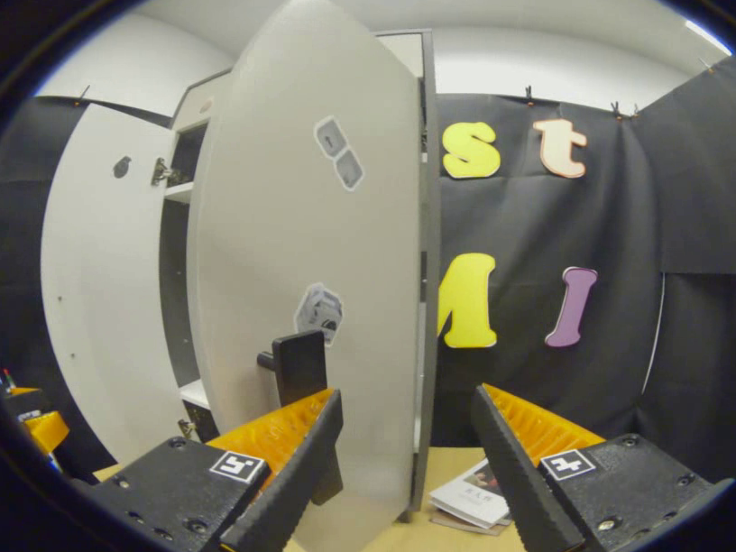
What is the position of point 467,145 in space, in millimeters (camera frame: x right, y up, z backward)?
(316, 492, -822)

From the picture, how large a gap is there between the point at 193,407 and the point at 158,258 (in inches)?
14.81

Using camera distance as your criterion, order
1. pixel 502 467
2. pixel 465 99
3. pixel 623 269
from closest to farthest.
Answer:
1. pixel 502 467
2. pixel 623 269
3. pixel 465 99

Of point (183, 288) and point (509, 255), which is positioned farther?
point (509, 255)

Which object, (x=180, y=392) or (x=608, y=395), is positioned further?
(x=608, y=395)

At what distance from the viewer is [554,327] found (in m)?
0.733

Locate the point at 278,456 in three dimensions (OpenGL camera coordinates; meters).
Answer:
(-0.035, -0.074, -0.083)

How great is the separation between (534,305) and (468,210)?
1.263 feet

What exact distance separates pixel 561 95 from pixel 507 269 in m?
0.814

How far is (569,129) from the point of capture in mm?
674

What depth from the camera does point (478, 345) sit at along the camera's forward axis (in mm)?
813

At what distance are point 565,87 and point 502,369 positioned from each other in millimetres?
1219

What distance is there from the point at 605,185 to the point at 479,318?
0.658 m

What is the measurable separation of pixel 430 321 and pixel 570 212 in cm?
70.3

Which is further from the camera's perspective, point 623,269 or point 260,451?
point 623,269

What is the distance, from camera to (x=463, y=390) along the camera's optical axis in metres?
0.833

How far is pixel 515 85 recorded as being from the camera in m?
0.748

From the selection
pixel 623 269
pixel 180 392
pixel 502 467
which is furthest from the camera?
pixel 623 269

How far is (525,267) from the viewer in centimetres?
75.9

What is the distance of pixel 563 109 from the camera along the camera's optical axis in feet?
2.220

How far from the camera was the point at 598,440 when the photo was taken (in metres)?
0.064

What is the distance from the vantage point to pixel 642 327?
603 millimetres

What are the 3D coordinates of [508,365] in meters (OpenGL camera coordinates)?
(0.433, -0.321, -0.786)
